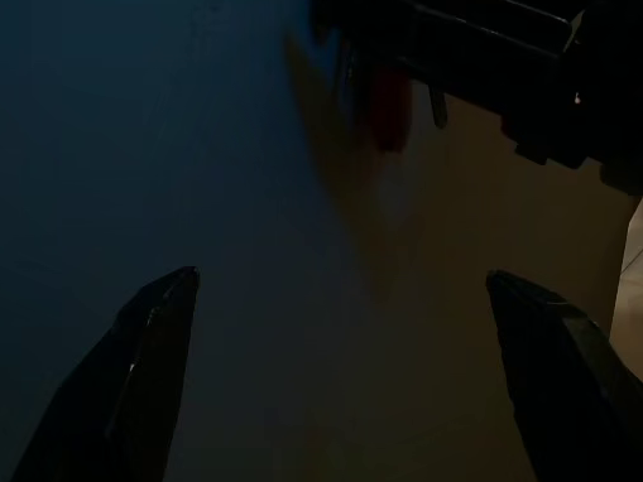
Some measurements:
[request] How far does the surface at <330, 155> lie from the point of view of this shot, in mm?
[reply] Approximately 198 mm.
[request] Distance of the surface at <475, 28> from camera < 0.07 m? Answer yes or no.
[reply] No
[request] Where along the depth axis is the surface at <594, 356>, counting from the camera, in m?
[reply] Close to 0.076 m.
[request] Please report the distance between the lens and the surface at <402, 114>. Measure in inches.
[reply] Close to 8.5 in.
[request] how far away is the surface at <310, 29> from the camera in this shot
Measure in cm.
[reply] I'd say 17.3 cm.
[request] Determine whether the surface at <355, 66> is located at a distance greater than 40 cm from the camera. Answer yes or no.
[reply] No
